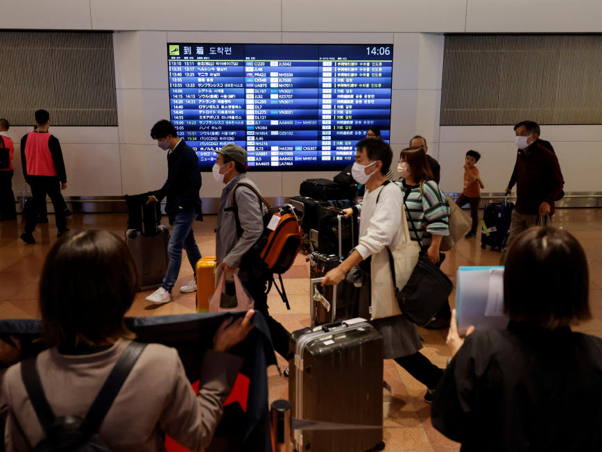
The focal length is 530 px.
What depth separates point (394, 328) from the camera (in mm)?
3483

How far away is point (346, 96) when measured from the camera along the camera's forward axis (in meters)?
10.0

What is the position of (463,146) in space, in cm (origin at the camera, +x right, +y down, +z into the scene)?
(330, -162, 1086)

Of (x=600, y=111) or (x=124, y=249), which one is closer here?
(x=124, y=249)

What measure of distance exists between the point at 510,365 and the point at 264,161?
8963 millimetres

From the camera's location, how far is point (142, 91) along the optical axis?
9853mm

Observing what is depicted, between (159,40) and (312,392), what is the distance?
8.42 m

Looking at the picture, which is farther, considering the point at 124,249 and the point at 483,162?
the point at 483,162

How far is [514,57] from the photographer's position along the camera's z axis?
35.0 ft

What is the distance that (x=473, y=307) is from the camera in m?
1.69

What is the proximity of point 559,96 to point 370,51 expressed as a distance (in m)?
4.09

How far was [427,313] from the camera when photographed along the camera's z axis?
11.0 feet

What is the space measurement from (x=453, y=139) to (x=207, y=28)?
5258 mm

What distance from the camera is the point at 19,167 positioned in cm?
1042

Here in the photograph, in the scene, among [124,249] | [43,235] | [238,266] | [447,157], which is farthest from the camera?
[447,157]

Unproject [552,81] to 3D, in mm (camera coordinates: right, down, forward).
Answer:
(5082, -2916, 10841)

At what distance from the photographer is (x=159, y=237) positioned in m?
6.33

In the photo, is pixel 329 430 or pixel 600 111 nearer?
pixel 329 430

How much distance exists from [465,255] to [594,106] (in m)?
5.68

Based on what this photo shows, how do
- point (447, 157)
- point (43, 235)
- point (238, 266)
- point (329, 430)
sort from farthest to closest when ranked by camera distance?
point (447, 157) > point (43, 235) > point (238, 266) > point (329, 430)

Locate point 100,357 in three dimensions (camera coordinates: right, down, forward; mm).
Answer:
(-520, 339, 1372)

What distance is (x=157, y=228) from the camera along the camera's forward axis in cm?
633

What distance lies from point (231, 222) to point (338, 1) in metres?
7.24
